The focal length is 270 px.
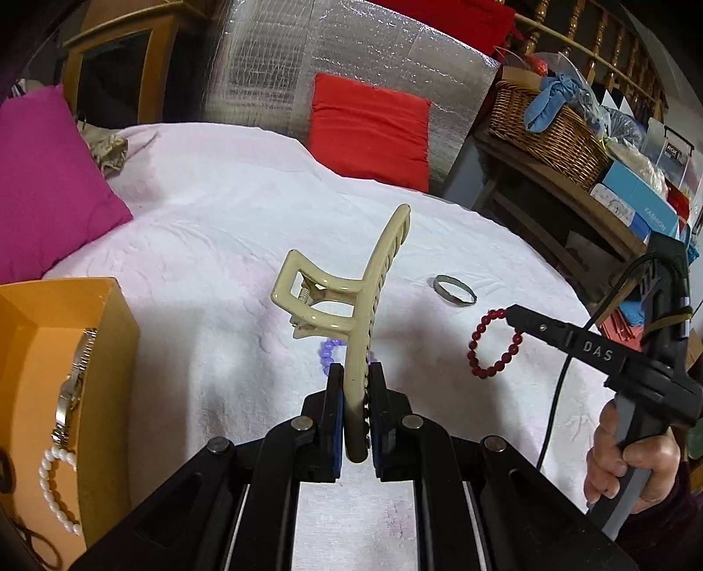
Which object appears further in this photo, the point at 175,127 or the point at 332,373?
the point at 175,127

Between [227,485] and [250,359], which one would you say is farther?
[250,359]

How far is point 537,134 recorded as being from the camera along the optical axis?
54.1 cm

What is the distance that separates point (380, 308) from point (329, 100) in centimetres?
73.3

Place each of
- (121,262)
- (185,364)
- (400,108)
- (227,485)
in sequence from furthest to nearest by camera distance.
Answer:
(400,108), (121,262), (185,364), (227,485)

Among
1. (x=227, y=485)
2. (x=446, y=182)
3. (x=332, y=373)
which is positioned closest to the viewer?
(x=227, y=485)

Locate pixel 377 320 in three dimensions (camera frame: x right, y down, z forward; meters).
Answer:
(0.026, 0.019, 0.270)

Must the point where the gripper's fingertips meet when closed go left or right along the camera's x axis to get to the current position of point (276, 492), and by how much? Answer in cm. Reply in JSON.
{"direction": "left", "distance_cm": 1.7}

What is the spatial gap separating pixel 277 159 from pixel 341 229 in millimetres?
212

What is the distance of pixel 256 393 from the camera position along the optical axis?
18.2 centimetres

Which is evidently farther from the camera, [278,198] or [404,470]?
[278,198]

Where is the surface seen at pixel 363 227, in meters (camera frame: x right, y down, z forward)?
(0.019, -0.113, 0.400)

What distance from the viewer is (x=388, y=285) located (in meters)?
0.305

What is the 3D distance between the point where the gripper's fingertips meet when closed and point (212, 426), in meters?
0.107

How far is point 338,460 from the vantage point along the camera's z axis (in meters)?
0.072

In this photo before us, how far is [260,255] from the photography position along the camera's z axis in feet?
0.940

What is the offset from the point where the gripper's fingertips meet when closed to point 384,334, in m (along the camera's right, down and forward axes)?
(0.033, -0.003, 0.129)

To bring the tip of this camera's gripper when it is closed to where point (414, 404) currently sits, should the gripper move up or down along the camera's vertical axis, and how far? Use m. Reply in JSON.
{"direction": "down", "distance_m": 0.052}

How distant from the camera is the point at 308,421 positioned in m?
0.079

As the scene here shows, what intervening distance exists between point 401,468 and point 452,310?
26.6cm

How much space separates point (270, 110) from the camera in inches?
28.19

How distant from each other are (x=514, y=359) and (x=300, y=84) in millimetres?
943

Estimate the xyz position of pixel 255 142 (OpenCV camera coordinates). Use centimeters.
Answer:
(-18.9, -31.7, 44.5)

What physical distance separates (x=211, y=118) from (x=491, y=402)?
105.9 centimetres

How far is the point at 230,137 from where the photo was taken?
426mm

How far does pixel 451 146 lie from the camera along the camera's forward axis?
0.888 metres

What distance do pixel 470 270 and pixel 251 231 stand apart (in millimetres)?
330
